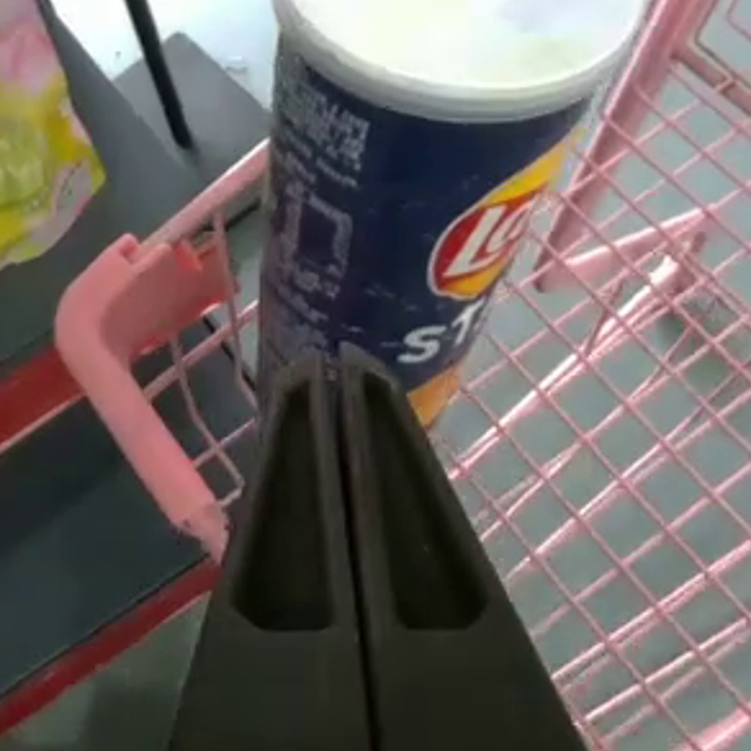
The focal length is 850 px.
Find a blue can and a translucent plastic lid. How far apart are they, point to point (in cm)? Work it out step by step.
Blue can: at (425, 127), depth ≈ 15.3 cm
Translucent plastic lid: at (471, 32), depth ≈ 14.9 cm
Difference in the image plane ≈ 1.8 cm
Depth difference = 15.3 - 14.9 = 0.4 cm
Total distance = √(difference in the image plane² + depth difference²) = √(1.8² + 0.4²) = 1.8 cm
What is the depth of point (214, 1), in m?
1.23
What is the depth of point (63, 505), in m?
0.87
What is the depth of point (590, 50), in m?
0.15
